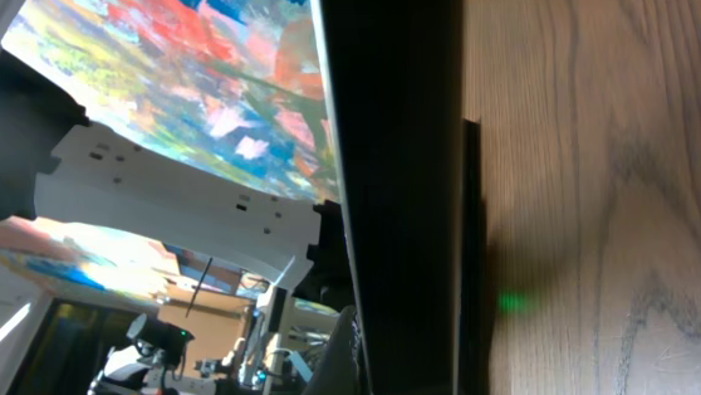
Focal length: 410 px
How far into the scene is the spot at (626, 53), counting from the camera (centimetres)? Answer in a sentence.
The spot at (626, 53) is at a depth of 28.2 cm.
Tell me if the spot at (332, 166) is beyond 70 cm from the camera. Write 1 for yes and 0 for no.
1
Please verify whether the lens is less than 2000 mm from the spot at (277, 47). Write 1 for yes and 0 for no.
1
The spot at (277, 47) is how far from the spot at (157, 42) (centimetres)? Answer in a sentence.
The distance separating the spot at (157, 42) and the spot at (277, 47) is roughly 30.0 cm.
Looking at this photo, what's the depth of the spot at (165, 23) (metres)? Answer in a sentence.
From the lens, the spot at (165, 23) is about 0.923 m away.
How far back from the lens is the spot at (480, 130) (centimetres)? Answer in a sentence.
Seen from the camera, the spot at (480, 130) lies at a depth of 46.9 cm.
